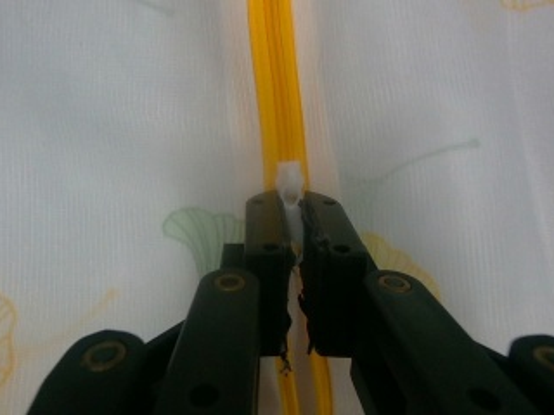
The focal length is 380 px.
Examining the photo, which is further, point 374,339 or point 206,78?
point 206,78

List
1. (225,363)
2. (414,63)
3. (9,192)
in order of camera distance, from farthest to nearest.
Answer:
(414,63)
(9,192)
(225,363)

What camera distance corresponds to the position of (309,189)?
0.115 m

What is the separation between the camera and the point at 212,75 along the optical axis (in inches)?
4.38

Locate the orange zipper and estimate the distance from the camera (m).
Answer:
(279, 95), 0.112 m

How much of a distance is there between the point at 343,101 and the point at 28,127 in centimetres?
9.1

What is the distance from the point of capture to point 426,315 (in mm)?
64

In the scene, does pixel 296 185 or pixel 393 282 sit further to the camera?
pixel 296 185

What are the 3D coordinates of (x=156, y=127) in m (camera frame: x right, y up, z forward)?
(-0.034, 0.022, 0.103)

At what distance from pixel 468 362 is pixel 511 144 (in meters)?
0.124

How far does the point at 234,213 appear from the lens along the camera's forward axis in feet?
0.355

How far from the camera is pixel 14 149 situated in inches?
3.76

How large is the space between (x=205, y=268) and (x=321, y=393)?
4.8 cm

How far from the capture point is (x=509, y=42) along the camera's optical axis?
0.161 meters

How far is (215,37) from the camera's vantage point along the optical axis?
11.3 cm

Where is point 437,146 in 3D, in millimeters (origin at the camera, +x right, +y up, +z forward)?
(51, 20, 123)

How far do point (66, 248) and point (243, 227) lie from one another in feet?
0.160

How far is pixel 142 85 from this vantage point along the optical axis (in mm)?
104
